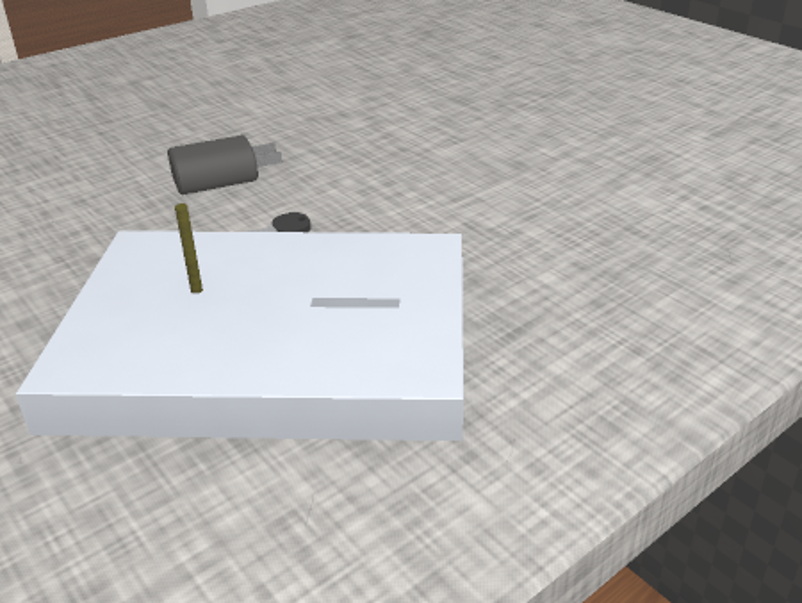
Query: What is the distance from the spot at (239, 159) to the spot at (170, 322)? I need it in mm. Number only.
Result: 148
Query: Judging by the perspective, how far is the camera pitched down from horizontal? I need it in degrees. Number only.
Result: 36
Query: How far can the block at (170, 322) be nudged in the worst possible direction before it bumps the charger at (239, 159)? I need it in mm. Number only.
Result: 63
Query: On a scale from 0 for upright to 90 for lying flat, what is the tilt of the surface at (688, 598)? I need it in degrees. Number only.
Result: 0
